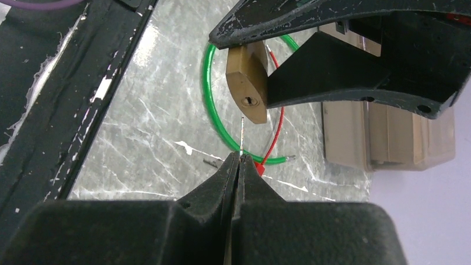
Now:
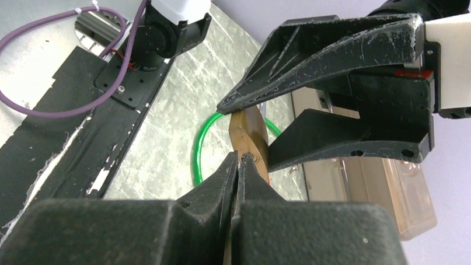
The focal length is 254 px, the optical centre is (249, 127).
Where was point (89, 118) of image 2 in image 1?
[83, 17]
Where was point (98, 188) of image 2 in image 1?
[101, 97]
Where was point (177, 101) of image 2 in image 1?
[184, 5]
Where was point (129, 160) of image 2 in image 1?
[132, 69]
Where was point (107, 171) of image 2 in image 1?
[109, 79]
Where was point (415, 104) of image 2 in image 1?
moved
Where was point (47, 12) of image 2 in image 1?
out of view
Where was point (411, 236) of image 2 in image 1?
[426, 167]
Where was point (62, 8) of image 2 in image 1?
out of view
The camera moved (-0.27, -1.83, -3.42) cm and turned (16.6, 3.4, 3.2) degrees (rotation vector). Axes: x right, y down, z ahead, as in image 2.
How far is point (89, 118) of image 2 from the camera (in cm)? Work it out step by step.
Same point in image 1: (83, 17)
Lens distortion: small
Without the rotation = (83, 17) rotated by (-16.6, -3.4, -3.2) degrees = (70, 103)
Parallax in x = 70 − 89 = -19 px
Pixels from centre = 70 − 249 = -179 px
Depth = (focal length × move right − pixels from centre × move ahead) / parallax = (254 × (-0.27) − (-179) × (-3.42)) / (-19) = (-68.58 − 612.18) / (-19) = -680.76 / (-19) = 35.8 cm
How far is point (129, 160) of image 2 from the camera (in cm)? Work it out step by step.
Same point in image 1: (132, 69)
Lens distortion: small
Without the rotation = (132, 69) rotated by (-16.6, -3.4, -3.2) degrees = (115, 150)
Parallax in x = 115 − 129 = -14 px
Pixels from centre = 115 − 249 = -134 px
Depth = (focal length × move right − pixels from centre × move ahead) / parallax = (254 × (-0.27) − (-134) × (-3.42)) / (-14) = (-68.58 − 458.28) / (-14) = -526.86 / (-14) = 37.6 cm
